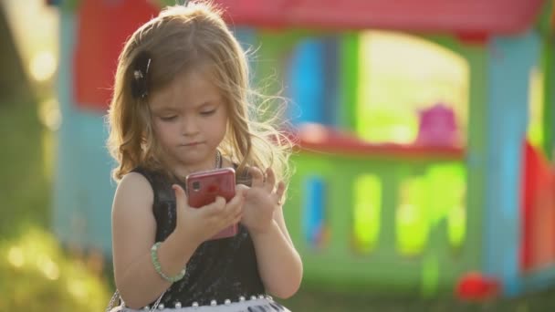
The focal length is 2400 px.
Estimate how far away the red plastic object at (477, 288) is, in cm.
1446.1
